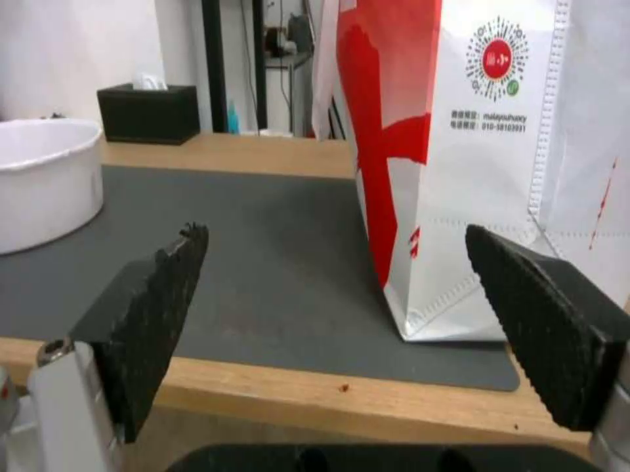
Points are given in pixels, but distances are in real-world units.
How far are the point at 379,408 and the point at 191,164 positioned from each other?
571 millimetres

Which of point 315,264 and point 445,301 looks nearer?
point 445,301

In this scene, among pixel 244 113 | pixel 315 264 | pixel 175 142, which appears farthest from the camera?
pixel 244 113

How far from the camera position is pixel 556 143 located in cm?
25.0

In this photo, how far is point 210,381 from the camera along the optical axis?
27.9 cm

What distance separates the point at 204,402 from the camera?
0.917 ft

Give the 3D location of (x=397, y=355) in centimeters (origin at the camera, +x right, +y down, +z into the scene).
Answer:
(7.7, 8.8, 30.4)

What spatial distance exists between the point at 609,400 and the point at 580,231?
249mm

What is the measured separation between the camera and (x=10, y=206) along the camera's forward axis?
38.0 centimetres

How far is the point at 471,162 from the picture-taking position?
25.9cm

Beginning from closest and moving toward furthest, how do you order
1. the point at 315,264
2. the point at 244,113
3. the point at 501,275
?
the point at 501,275 < the point at 315,264 < the point at 244,113

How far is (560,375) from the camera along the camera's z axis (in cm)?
8.2

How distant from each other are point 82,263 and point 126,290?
40.2cm

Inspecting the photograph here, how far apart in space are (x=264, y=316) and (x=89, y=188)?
0.32m

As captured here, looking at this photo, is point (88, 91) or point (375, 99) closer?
point (375, 99)

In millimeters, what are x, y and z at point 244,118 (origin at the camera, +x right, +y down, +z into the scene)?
(-334, -398, 1465)

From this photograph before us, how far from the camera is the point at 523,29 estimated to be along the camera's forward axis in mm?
237

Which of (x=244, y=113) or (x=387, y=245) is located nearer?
(x=387, y=245)

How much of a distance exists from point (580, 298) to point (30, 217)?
1.752 feet

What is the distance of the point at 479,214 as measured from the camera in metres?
0.27

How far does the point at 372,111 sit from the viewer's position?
29.5cm

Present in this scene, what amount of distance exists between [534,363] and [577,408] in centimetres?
1.5

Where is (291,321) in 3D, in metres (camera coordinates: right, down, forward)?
(-0.026, 0.069, 0.334)
